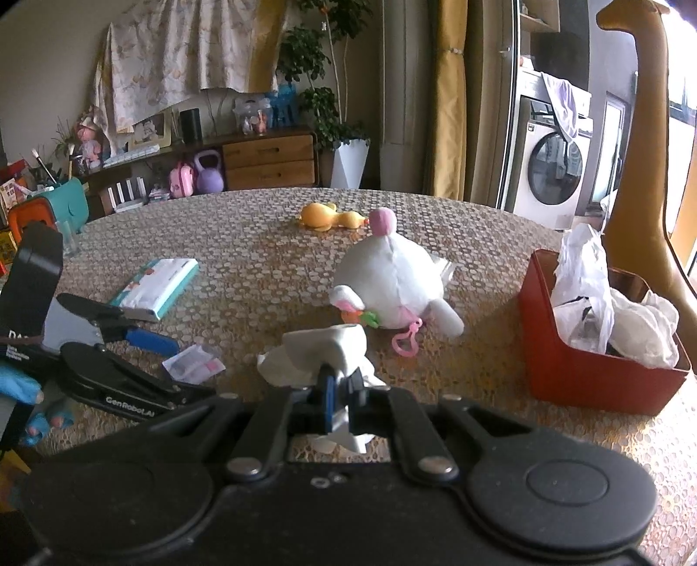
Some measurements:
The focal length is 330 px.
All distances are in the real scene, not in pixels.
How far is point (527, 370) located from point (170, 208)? 29.2 inches.
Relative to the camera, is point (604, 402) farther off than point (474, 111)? No.
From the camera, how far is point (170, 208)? 25.6 inches.
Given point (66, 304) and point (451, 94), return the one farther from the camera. Point (451, 94).
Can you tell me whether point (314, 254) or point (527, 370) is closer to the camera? Point (527, 370).
